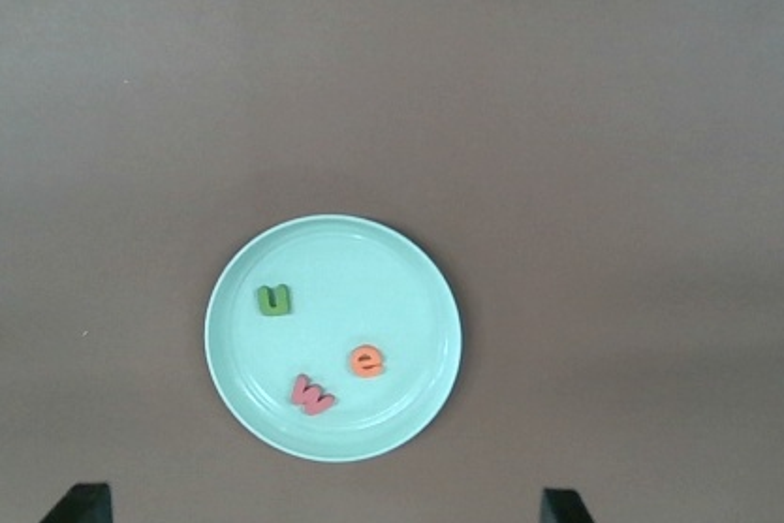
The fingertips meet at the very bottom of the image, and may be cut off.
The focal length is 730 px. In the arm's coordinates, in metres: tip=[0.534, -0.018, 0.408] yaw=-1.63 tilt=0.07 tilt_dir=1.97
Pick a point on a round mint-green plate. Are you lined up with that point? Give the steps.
Round mint-green plate: at (361, 283)
Where the gripper would land: (392, 243)
Offset right in the image ≈ -0.025 m
Offset up in the image ≈ -0.034 m
Image right, in the arm's axes = (cos(yaw), sin(yaw)) = (cos(-1.63), sin(-1.63)) = (-0.059, -0.998)
Image up, in the arm's axes = (-sin(yaw), cos(yaw)) = (0.998, -0.059)
Move = offset right × image right + offset up × image up = -0.025 × (-0.059, -0.998) + (-0.034) × (0.998, -0.059) = (-0.032, 0.027) m
New position = tip + move = (0.534, -0.018) + (-0.032, 0.027) = (0.502, 0.009) m
Length of the move = √((-0.032)² + 0.027²) = 0.042 m
Lined up (within 0.02 m)? 0.042 ≥ 0.02, so no
